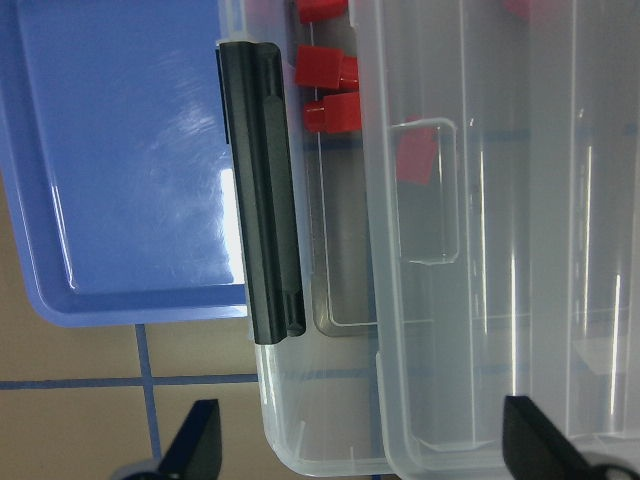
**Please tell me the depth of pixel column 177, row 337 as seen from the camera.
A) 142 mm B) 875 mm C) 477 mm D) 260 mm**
C) 477 mm

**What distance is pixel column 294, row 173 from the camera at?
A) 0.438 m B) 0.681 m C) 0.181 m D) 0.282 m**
D) 0.282 m

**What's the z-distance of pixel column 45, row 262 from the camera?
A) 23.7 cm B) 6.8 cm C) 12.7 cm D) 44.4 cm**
D) 44.4 cm

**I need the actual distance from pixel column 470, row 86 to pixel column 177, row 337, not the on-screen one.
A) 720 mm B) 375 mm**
B) 375 mm

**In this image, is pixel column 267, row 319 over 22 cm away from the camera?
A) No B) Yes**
B) Yes

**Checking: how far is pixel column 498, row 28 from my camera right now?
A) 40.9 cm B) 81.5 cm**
A) 40.9 cm

